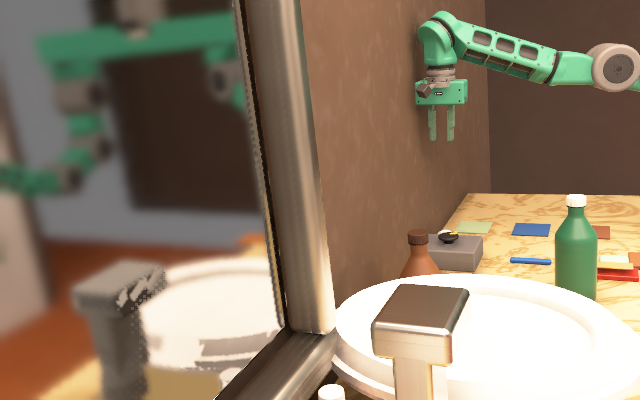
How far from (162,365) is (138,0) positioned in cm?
32.7

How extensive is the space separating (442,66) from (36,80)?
1027mm

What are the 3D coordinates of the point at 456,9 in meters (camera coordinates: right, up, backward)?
(0.402, 0.560, -1.723)

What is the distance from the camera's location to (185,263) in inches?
22.37

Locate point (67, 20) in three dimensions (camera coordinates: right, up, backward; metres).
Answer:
(-0.189, 0.134, -0.438)

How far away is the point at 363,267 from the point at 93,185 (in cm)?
68.0

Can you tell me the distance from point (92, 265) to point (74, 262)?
18mm

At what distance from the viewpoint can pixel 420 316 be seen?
56.3 centimetres

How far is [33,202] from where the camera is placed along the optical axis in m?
0.41

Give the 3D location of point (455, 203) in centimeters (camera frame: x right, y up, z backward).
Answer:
(40.7, -1.0, -175.8)

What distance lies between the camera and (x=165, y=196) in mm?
540

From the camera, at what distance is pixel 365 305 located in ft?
2.93

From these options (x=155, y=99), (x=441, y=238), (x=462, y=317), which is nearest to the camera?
(x=155, y=99)

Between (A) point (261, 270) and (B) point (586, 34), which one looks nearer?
(A) point (261, 270)

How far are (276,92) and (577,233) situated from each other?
0.69 m

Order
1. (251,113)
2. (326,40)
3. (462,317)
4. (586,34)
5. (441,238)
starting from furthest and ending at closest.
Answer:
1. (586,34)
2. (441,238)
3. (326,40)
4. (251,113)
5. (462,317)

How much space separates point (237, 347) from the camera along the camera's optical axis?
0.65m

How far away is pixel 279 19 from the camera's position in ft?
2.20

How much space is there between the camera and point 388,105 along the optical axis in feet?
3.90

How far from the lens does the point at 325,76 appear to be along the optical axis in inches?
36.00

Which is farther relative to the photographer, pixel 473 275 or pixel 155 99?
pixel 473 275

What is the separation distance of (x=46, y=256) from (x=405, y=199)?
3.155ft

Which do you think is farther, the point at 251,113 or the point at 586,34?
the point at 586,34
